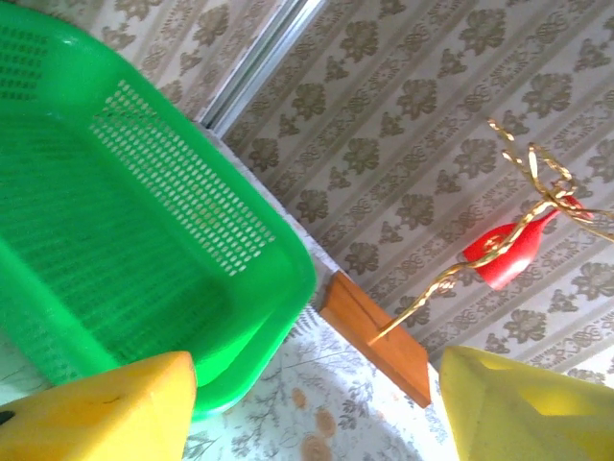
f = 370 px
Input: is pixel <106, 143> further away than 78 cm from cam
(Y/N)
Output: N.
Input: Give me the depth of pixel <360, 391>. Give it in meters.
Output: 0.467 m.
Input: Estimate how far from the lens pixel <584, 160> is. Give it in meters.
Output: 0.578 m.
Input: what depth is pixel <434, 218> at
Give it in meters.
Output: 0.670 m.
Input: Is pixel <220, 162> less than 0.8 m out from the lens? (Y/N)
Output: Y.
